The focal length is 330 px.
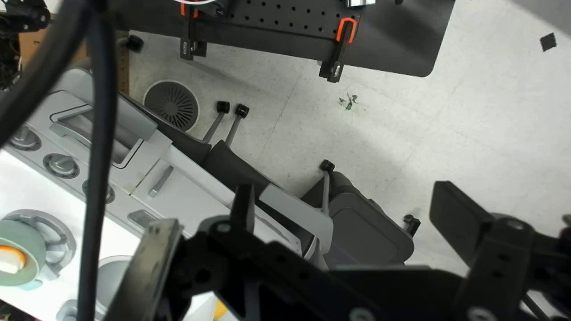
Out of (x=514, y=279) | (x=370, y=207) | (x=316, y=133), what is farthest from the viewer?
(x=316, y=133)

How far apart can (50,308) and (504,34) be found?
165.6cm

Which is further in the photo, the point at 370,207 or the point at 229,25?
the point at 370,207

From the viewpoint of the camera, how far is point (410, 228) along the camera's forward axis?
160.2 cm

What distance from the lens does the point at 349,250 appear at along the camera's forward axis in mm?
1351

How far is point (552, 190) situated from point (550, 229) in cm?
23.3

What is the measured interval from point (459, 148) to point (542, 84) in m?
0.40

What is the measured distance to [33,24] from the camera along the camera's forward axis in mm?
481

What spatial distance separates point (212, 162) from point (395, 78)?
0.84 metres

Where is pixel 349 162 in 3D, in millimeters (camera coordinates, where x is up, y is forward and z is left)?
(-10, 1517, -302)

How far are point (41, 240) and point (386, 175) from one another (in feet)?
4.41

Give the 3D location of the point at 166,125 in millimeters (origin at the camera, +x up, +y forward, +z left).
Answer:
(100, 941, 340)

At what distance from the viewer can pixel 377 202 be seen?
1605 mm

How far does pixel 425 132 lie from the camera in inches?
57.33

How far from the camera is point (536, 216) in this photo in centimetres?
161.1

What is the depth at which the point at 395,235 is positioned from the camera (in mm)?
1319

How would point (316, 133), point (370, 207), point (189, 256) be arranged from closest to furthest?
point (189, 256) → point (370, 207) → point (316, 133)

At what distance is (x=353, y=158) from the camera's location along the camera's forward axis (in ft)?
4.94

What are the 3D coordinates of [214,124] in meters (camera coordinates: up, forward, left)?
(0.140, 1.254, 0.269)

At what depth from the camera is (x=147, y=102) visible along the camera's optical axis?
1.38m

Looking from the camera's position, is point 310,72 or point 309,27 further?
point 310,72

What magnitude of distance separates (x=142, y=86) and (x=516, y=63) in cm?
152.4

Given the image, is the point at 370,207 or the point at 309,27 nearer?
the point at 309,27
